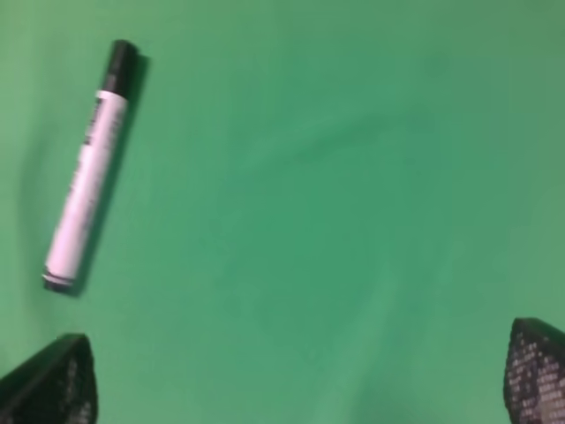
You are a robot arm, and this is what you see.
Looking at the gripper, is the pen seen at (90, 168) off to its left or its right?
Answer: Horizontally, the pen seen at (90, 168) is offset from the gripper to the left.
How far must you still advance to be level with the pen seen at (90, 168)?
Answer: Along the gripper's pointing direction, the pen seen at (90, 168) lies ahead of the fingertips by 19 cm.
